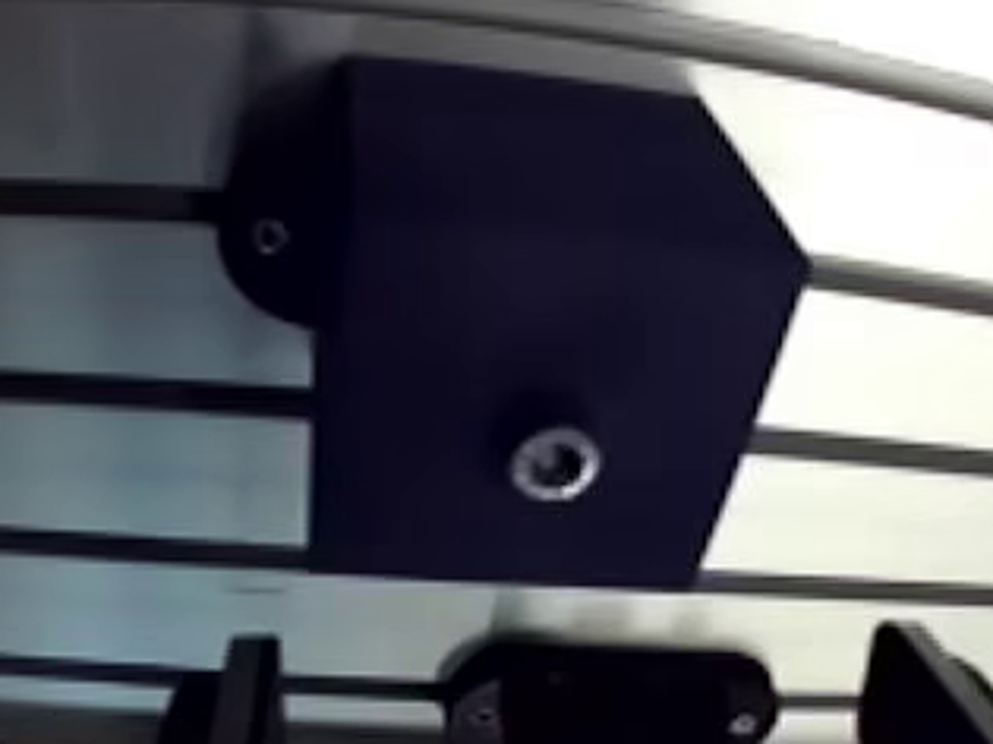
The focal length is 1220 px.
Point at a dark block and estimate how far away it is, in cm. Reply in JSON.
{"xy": [537, 263], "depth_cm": 18.1}
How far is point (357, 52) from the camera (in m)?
0.225
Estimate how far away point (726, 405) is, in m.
0.199
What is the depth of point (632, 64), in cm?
22.7
